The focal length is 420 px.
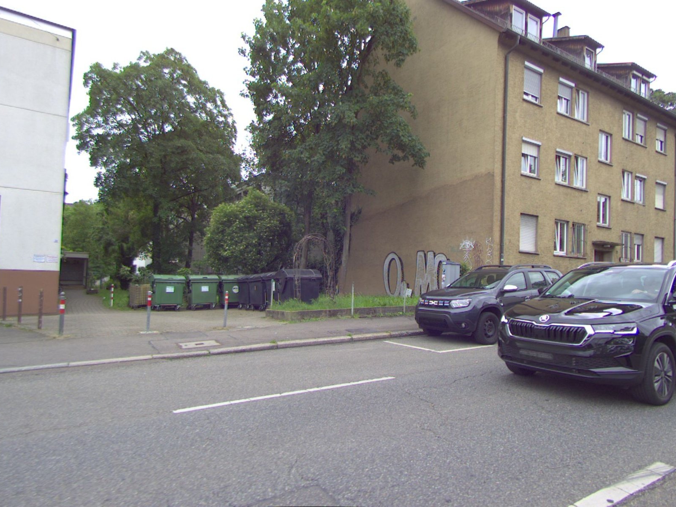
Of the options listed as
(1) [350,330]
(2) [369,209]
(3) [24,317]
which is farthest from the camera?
(2) [369,209]

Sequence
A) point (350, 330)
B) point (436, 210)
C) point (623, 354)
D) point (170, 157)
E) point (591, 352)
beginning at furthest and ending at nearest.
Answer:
point (170, 157)
point (436, 210)
point (350, 330)
point (591, 352)
point (623, 354)

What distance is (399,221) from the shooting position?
1949 centimetres

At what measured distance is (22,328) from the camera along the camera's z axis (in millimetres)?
9038

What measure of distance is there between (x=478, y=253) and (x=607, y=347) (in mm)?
11106

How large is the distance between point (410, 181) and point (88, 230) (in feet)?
199

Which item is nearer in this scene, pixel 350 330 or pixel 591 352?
pixel 591 352

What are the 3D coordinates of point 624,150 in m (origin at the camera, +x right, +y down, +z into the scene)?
(14.02, -4.86, 21.17)

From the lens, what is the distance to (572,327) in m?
5.35

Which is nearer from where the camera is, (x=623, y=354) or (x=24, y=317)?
(x=623, y=354)

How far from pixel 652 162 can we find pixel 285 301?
862 inches

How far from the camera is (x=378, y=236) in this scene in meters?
20.8

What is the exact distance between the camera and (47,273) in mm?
14410

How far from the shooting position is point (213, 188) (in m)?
34.3

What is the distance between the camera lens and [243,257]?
2250cm

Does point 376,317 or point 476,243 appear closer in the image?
point 376,317

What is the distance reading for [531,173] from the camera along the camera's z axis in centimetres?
1686

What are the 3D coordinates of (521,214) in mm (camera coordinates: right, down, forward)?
(7150, -1462, 16706)

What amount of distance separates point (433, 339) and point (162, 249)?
1043 inches

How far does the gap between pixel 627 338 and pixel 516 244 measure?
11962mm

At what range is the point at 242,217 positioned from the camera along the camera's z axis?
2265cm

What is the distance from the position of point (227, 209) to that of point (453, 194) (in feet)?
39.1

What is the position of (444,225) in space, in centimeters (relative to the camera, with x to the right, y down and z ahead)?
(434, -108, 1726)
